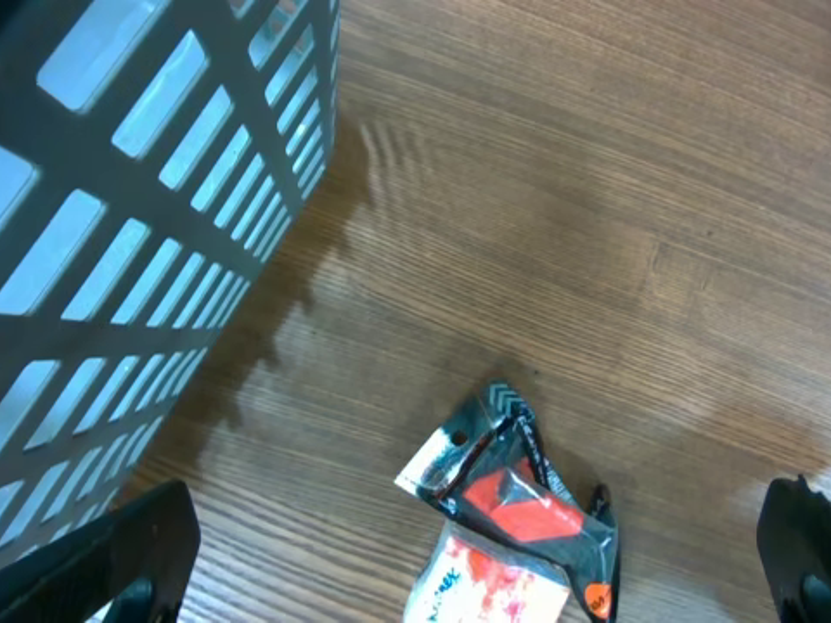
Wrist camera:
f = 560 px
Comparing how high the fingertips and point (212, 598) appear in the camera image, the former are higher.
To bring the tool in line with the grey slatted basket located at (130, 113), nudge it left.
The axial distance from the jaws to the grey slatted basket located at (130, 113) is 4 cm.
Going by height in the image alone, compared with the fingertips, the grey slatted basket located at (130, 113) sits higher.
